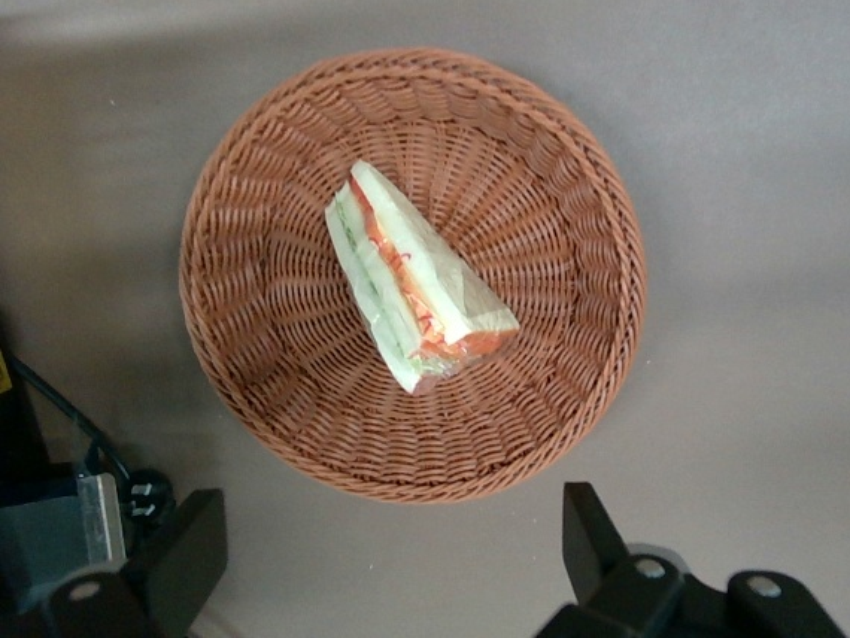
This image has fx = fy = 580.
(1) Before the grasp: does the round reddish-brown wicker basket at (576, 370) fit within a 500 millimeters grip aperture?
Solution: Yes
(2) Is it the round reddish-brown wicker basket at (576, 370) or the pale triangular sandwich wedge at (415, 278) that's farther from the camera? Answer in a sentence.
Solution: Between the round reddish-brown wicker basket at (576, 370) and the pale triangular sandwich wedge at (415, 278), the one lying at greater depth is the round reddish-brown wicker basket.
